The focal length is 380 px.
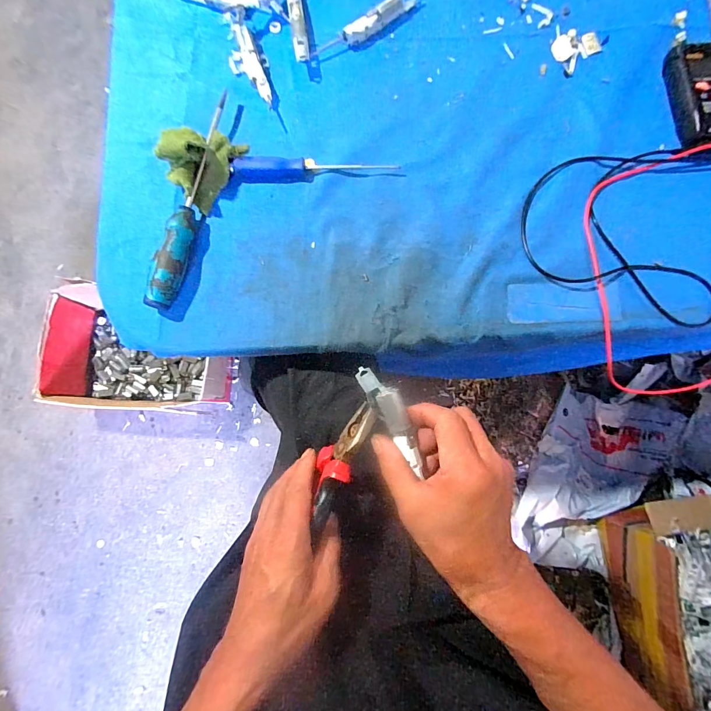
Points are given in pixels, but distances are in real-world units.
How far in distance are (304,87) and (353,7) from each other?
0.414ft

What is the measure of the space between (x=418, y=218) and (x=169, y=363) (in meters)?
0.82

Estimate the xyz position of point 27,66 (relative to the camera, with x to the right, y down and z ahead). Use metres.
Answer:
(-0.990, -0.870, 1.133)

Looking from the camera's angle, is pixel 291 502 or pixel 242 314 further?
pixel 242 314

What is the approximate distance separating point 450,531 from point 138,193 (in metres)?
0.45

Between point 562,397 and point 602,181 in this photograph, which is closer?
point 602,181

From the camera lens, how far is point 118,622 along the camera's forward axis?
924 millimetres

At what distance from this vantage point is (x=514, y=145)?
0.41 meters

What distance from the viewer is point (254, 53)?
425 millimetres

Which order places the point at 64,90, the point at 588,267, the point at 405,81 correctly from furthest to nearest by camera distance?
the point at 64,90
the point at 405,81
the point at 588,267

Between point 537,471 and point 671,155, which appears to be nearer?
point 671,155

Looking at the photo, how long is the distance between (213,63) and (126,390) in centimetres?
80.8

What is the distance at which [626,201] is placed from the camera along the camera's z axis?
1.304 ft

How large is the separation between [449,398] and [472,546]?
0.75m

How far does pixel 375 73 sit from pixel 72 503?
116.6 centimetres

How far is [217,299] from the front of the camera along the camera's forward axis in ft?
1.29

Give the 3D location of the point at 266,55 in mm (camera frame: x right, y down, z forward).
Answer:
(-104, -352, 441)

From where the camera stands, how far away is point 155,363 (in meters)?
0.98

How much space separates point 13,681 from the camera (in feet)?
3.01

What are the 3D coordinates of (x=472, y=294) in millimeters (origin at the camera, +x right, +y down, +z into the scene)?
(119, -62, 383)

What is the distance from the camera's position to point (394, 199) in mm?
404

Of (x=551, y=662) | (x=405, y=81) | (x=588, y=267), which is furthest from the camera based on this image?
(x=405, y=81)

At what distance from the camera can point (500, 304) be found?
38.2 centimetres
